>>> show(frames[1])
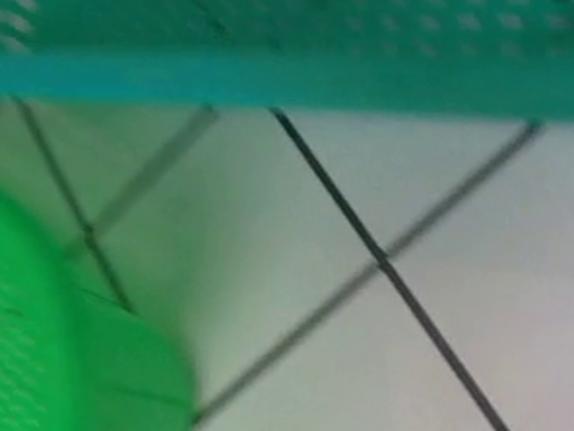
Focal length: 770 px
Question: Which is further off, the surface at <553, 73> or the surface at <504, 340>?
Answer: the surface at <504, 340>

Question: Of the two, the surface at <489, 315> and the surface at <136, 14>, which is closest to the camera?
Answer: the surface at <489, 315>

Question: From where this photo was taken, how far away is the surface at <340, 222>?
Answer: 0.275 meters

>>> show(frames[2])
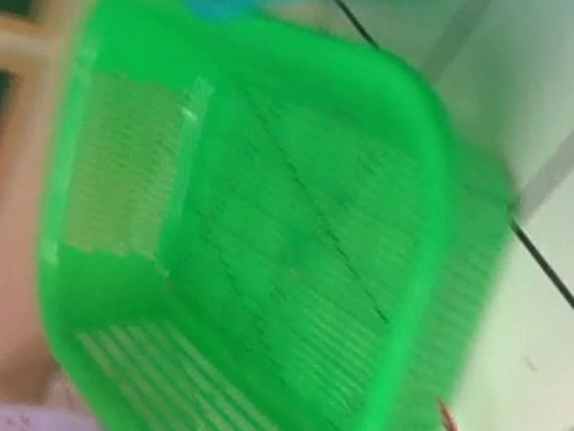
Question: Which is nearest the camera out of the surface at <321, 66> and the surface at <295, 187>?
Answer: the surface at <321, 66>

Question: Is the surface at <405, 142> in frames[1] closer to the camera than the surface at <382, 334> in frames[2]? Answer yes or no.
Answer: yes

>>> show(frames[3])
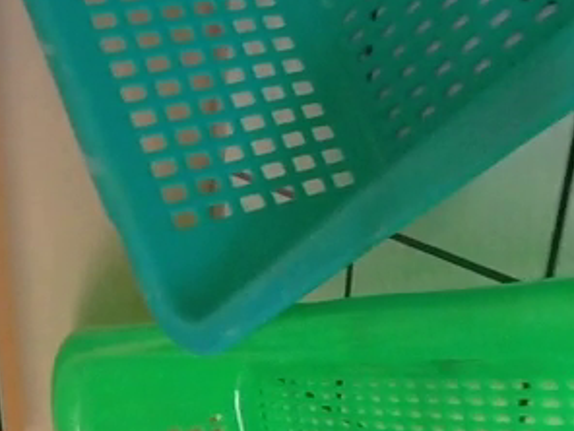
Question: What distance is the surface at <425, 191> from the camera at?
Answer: 0.170 meters

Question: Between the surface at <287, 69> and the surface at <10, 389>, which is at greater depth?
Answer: the surface at <10, 389>

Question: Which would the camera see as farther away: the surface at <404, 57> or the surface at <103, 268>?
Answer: the surface at <103, 268>

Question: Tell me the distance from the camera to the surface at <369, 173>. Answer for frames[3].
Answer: 0.316 meters

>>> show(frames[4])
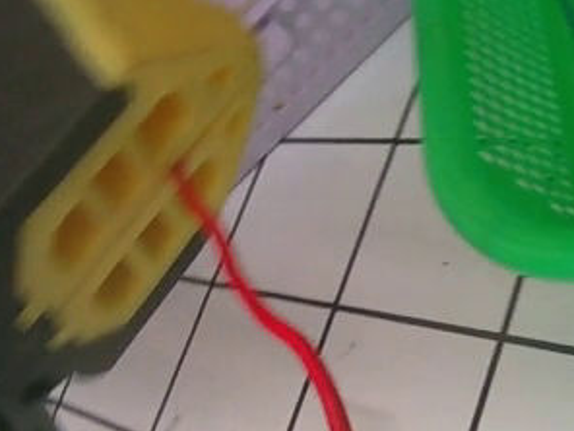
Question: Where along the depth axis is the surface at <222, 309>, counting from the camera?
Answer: 0.457 meters

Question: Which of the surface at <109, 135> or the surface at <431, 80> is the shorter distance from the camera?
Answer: the surface at <109, 135>

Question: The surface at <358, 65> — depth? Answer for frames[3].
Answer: 0.320 meters

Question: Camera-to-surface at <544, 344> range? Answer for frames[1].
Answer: 0.226 meters

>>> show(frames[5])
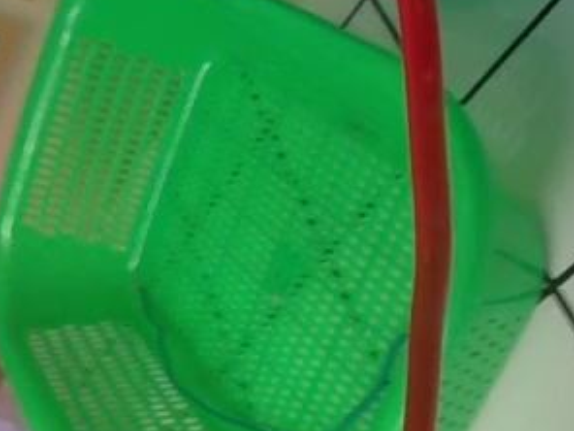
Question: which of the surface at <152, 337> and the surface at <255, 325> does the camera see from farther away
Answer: the surface at <152, 337>

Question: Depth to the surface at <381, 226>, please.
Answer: 0.378 meters

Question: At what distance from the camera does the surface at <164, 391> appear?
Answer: 0.473 meters

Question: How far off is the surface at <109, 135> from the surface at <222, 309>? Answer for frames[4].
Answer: 0.349 meters

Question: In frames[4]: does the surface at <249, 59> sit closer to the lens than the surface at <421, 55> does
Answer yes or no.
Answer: yes

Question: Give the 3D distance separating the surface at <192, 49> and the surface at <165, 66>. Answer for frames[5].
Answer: 0.023 meters

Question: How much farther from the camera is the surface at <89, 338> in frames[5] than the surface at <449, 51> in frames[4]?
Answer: 0.211 meters

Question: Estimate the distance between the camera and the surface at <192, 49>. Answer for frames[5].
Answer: 0.505 meters

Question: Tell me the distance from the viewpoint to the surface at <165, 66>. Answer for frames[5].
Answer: 0.515 meters

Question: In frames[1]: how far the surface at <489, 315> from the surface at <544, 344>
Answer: 0.020 meters

